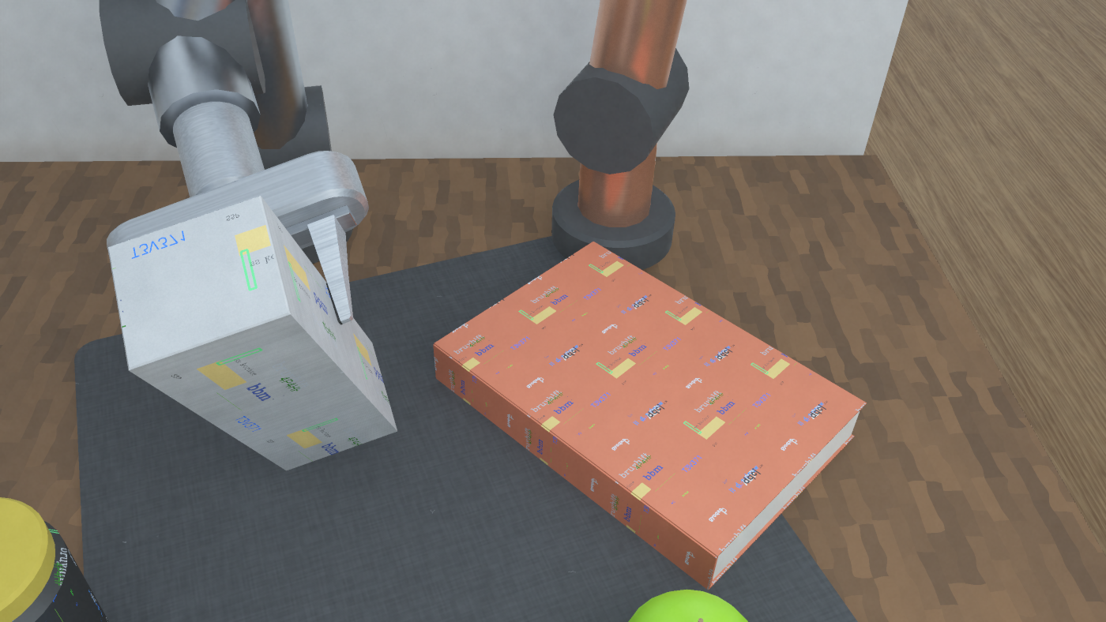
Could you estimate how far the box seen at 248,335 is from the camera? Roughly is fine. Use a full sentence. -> In camera coordinates, the box seen at 248,335 has a depth of 0.42 m.
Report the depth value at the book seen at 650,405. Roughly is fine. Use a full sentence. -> The book seen at 650,405 lies at roughly 0.62 m from the camera.
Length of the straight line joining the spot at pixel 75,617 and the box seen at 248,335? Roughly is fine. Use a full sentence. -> The straight-line distance between the spot at pixel 75,617 and the box seen at 248,335 is 0.19 m.
